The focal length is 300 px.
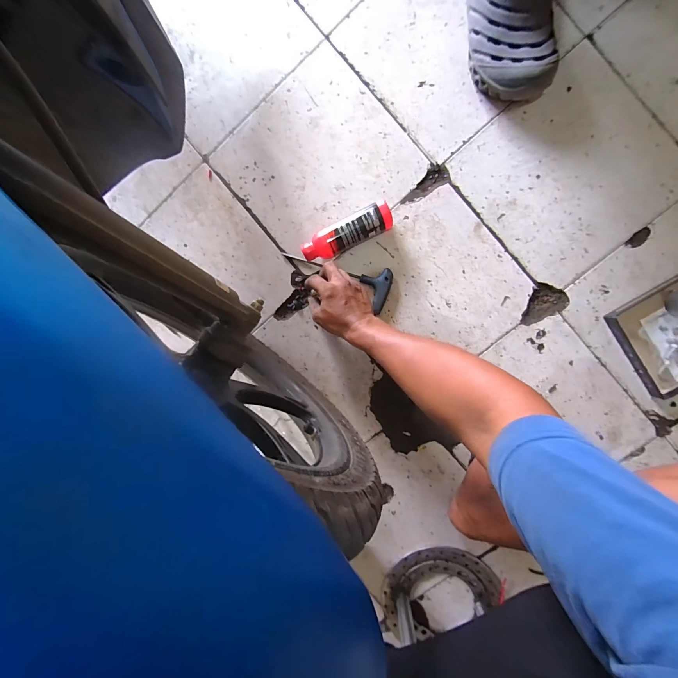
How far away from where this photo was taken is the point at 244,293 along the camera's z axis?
1.901ft

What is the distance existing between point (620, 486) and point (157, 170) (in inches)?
30.25

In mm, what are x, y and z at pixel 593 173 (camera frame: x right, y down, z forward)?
(423, -275, 504)

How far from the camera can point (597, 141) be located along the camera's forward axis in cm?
50.1

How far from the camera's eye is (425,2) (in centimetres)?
50.2

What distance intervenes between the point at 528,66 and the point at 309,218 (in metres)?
0.40

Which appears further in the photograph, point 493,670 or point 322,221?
point 322,221

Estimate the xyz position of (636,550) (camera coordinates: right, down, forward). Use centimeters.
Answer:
(15.5, 11.0, 15.8)

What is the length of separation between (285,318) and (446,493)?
1.472 feet

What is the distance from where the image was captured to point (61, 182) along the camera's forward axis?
181mm

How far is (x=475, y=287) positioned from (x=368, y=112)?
1.174ft

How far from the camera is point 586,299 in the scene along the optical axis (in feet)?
1.69

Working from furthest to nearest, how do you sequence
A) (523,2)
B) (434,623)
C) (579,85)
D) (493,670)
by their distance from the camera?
(434,623) > (579,85) > (523,2) > (493,670)

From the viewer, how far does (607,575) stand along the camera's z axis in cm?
16.0

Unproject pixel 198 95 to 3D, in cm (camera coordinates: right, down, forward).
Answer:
(-25.8, -44.8, 55.7)

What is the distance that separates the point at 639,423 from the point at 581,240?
331 millimetres

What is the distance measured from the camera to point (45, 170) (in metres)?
0.17

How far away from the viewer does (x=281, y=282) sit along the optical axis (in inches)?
22.35

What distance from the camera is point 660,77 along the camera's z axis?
476 millimetres

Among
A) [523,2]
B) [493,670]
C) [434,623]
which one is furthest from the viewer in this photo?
[434,623]

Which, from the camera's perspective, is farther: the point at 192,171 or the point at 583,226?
the point at 192,171

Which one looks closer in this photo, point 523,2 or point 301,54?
point 523,2

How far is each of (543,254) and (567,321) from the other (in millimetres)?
122
